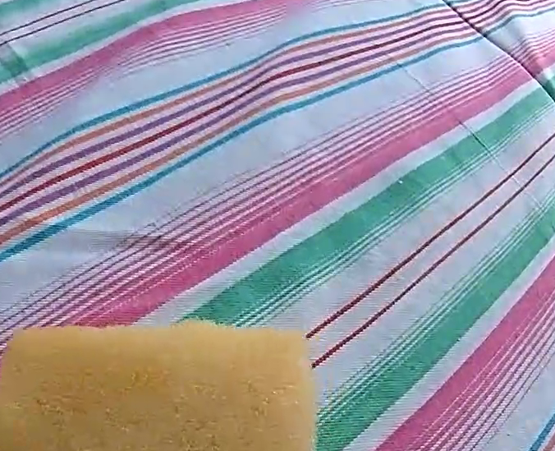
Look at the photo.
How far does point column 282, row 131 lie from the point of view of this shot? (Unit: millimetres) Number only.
191
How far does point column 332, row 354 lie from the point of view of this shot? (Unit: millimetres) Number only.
146
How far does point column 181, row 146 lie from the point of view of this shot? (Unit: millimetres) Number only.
176
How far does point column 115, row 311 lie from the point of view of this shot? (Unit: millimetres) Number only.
137
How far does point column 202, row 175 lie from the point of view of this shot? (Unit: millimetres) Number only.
170
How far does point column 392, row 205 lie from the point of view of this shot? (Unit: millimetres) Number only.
184
